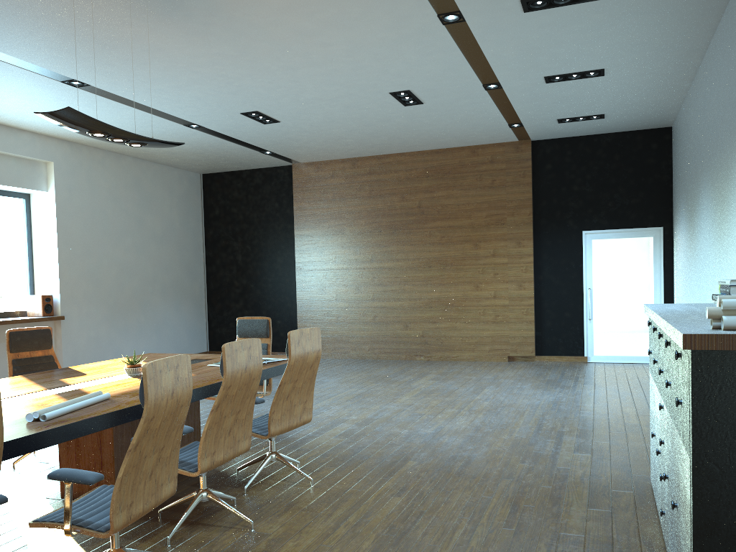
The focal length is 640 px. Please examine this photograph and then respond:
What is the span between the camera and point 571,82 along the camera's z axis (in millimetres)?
7491

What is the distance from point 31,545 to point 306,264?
28.8 ft

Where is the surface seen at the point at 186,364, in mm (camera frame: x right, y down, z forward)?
(-871, 281, 3057)

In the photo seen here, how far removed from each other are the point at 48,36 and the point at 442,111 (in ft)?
16.0

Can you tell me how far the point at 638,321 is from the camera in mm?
10236

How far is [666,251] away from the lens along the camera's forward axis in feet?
32.9

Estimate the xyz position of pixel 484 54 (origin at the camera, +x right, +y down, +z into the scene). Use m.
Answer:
(1.19, -2.56, 6.50)

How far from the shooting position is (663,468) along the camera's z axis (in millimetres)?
3335

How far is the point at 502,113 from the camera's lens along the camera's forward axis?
8.83 metres

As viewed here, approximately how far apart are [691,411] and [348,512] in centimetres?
236

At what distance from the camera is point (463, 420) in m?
6.46

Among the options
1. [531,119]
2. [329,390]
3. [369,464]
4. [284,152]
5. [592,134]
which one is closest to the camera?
[369,464]

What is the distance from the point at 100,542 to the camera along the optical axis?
363 centimetres

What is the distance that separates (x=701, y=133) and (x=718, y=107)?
1.09 meters

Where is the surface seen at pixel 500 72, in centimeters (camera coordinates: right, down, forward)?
(147, -258, 705)

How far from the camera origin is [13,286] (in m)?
9.41

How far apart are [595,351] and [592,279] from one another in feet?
3.85

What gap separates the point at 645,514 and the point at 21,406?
3678 millimetres

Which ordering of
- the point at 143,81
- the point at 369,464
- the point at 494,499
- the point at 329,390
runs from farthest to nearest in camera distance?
the point at 329,390
the point at 143,81
the point at 369,464
the point at 494,499

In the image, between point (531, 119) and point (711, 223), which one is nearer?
point (711, 223)

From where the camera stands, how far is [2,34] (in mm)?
5633

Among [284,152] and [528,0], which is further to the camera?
[284,152]

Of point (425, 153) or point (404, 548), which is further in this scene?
point (425, 153)
